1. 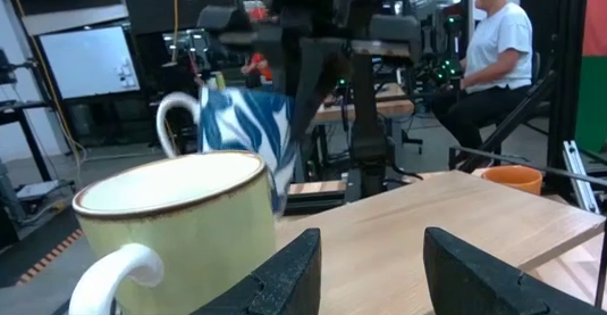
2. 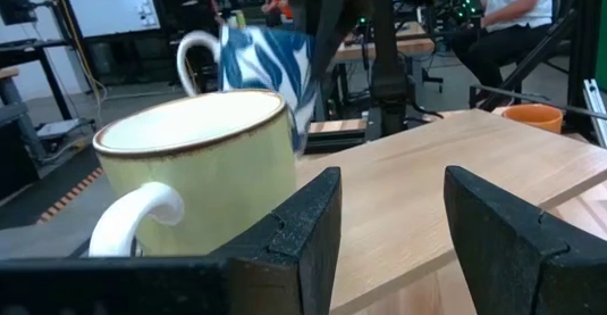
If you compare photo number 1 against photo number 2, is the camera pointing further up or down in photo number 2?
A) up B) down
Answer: B) down
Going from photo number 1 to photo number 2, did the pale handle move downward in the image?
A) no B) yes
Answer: A) no
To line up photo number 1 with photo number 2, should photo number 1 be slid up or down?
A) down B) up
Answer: B) up
